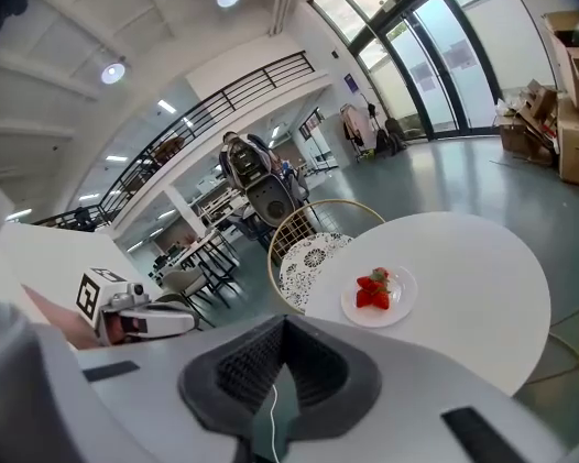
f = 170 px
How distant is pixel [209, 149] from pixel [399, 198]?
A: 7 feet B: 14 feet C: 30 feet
B

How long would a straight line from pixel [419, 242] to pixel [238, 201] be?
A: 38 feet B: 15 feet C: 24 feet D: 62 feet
B

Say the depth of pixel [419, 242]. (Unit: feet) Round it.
1 foot

